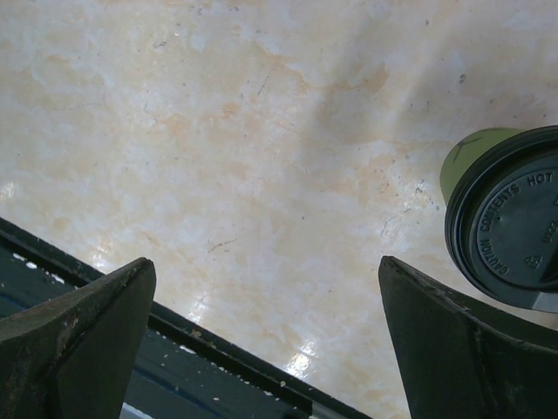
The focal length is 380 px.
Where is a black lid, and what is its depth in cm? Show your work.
Position in the image: (547, 213)
Edges: (545, 127), (545, 310)
Size in pixels = 310 - 127 = 183 px
True size ~ 8.5 cm
Depth = focal length * true size / size in pixels = 380 * 8.5 / 183 = 17.7 cm
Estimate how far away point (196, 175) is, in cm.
32.4
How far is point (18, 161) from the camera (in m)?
0.358
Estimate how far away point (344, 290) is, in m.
0.332
